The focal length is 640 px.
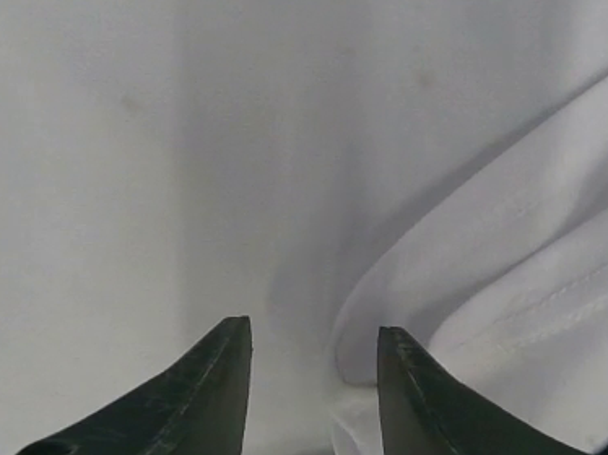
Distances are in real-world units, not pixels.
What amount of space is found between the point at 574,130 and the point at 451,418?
8.6 centimetres

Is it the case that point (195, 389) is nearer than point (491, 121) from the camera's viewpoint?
Yes

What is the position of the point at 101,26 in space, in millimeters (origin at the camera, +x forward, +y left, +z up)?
(149, 46, 46)

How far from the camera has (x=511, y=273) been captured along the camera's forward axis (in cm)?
15.3

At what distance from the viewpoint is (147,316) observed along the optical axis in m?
0.166

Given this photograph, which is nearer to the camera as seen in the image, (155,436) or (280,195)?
(155,436)

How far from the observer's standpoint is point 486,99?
144 millimetres

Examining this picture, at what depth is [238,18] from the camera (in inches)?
5.73

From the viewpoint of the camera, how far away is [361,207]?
153 millimetres

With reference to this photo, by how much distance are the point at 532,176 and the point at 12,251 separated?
13.1 cm

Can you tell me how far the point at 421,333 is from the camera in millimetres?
159

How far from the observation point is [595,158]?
0.474 ft

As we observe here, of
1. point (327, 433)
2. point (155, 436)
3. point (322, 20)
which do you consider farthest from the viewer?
point (327, 433)

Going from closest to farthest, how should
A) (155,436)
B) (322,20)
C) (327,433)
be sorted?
(155,436), (322,20), (327,433)

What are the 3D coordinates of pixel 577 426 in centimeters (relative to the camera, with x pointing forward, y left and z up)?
(16.4, -7.3, -5.3)

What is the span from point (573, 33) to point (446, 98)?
3.0cm

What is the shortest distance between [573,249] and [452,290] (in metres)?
0.030

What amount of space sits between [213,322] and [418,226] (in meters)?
0.058

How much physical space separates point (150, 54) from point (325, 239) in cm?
5.9

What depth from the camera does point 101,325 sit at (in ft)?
0.552

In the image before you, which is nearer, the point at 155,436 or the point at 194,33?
the point at 155,436

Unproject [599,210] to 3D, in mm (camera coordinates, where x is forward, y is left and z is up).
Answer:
(148, -69, 4)

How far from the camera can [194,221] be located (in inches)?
6.23
